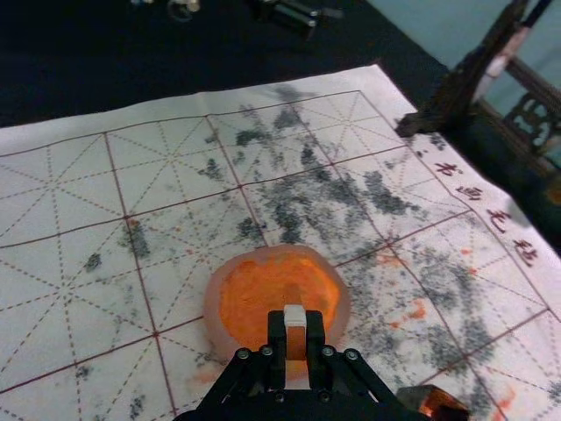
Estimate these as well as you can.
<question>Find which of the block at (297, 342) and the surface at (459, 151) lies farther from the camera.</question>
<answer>surface at (459, 151)</answer>
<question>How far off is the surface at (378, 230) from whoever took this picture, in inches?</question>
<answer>12</answer>
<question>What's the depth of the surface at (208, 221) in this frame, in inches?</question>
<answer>11</answer>
